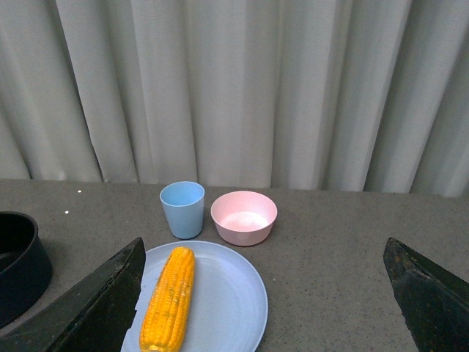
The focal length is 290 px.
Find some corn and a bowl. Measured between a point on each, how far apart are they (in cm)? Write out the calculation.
Corn: at (163, 326), depth ≈ 32.9 cm
Bowl: at (243, 214), depth ≈ 58.1 cm
Gap across the image ≈ 13.8 cm
Depth gap = 58.1 - 32.9 = 25.2 cm
Total distance = √(gap across the image² + depth gap²) = √(13.8² + 25.2²) = 28.7 cm
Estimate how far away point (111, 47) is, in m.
0.552
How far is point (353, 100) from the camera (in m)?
0.594
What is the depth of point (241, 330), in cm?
36.9
